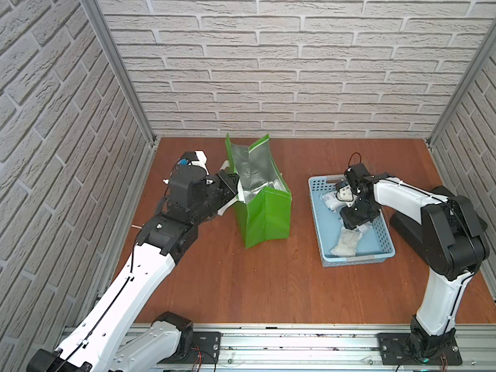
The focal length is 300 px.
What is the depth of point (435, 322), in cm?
62.1
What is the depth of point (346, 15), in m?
0.882
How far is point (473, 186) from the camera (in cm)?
101.9
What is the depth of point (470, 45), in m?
0.952
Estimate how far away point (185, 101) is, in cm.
112.9
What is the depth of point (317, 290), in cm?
85.6
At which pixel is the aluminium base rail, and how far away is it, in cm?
(278, 359), 75.7 cm
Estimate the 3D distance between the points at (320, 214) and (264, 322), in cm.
37.0
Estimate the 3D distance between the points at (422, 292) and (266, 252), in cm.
46.6
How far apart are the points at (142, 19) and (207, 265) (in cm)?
76.6
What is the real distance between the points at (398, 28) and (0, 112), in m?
1.029
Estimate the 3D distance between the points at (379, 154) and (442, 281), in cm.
70.0
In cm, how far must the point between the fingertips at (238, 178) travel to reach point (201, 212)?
17.6
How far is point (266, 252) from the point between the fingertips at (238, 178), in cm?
31.1
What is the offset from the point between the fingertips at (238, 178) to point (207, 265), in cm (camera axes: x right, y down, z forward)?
-11.4, 26.9, 15.2
